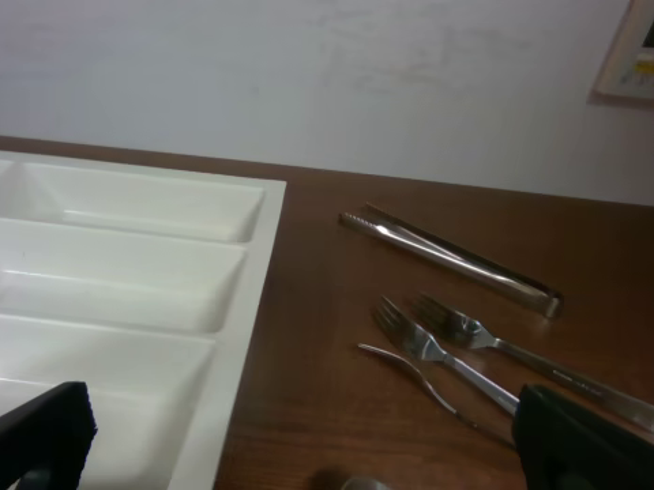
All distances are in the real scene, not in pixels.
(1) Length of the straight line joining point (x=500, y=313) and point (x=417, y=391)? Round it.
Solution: About 13 centimeters
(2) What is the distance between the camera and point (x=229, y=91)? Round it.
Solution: About 56 centimeters
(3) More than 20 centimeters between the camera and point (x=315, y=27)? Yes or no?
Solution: Yes
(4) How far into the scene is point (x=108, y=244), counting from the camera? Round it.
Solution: About 34 centimeters
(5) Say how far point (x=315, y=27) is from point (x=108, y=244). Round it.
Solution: About 36 centimeters
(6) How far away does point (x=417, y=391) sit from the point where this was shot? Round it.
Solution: About 31 centimeters
